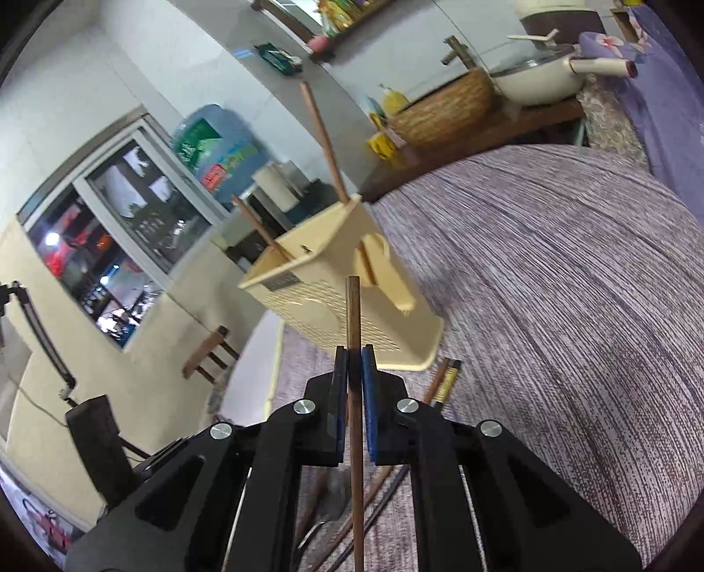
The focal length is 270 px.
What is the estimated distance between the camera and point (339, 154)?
0.91 meters

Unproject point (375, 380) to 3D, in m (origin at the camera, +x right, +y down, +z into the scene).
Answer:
(0.008, 0.035, 0.093)

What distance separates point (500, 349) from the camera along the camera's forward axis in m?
0.20

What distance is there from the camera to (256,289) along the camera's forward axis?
0.790 feet

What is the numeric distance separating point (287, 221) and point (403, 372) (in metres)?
0.76

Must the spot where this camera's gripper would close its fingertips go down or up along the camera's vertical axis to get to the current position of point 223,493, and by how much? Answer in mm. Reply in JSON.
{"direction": "down", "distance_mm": 17}

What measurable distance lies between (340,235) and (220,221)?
1.11 metres

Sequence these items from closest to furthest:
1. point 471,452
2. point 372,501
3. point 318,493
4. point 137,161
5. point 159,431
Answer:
point 471,452 → point 372,501 → point 318,493 → point 159,431 → point 137,161

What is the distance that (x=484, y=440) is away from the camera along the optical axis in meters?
0.06

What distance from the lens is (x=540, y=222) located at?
0.25m

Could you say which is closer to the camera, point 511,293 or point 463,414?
point 463,414

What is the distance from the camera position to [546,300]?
7.54 inches

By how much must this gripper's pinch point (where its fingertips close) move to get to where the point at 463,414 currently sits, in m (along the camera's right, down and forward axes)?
(0.084, 0.064, 0.050)

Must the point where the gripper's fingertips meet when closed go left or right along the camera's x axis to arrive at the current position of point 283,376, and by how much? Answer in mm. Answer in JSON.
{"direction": "left", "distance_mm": 105}

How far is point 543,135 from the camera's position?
478mm

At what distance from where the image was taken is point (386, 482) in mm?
174

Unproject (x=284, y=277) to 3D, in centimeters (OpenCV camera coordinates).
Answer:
(-5.2, -0.5, 20.1)

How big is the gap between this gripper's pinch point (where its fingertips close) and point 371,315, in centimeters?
7.2

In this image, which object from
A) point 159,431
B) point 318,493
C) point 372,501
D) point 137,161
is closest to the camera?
point 372,501

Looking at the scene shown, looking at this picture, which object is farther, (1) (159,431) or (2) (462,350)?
(1) (159,431)

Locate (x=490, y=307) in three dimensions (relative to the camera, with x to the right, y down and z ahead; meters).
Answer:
(0.130, 0.022, 0.232)

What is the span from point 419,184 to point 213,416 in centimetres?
84.3

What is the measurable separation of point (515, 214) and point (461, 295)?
138 mm

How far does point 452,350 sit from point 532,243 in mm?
145

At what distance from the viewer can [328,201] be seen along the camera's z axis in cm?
101.1

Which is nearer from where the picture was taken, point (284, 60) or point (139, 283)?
point (284, 60)

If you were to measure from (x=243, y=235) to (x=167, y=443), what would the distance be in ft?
2.87
